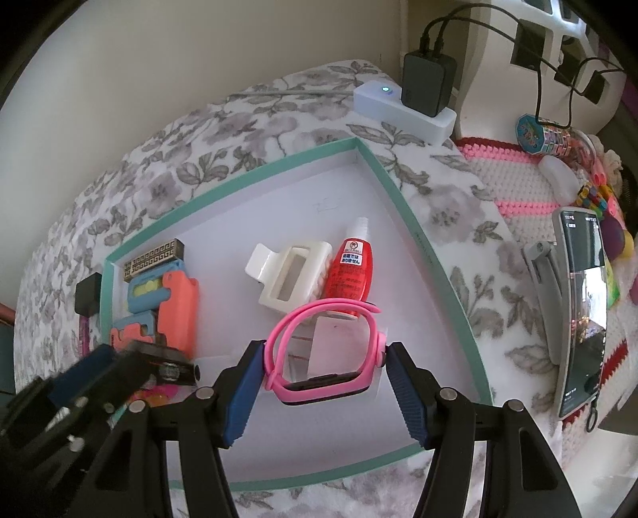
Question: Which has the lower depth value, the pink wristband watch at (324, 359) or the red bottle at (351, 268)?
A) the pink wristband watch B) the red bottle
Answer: A) the pink wristband watch

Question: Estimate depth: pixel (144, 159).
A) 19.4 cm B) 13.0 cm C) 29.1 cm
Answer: C) 29.1 cm

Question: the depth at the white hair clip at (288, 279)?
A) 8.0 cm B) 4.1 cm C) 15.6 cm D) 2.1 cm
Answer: C) 15.6 cm

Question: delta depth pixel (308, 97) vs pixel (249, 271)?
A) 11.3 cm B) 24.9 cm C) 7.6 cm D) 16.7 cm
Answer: A) 11.3 cm

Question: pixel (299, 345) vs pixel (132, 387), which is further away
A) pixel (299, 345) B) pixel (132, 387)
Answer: A) pixel (299, 345)

